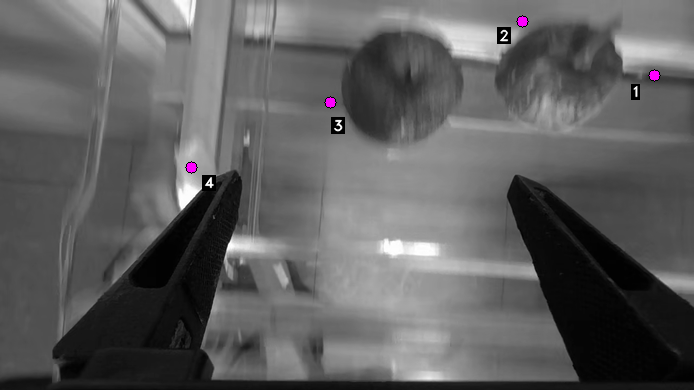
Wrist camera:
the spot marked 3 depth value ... 345 mm.
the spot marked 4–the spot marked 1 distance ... 454 mm.
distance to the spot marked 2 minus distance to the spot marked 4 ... 101 mm.
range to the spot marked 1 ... 359 mm.
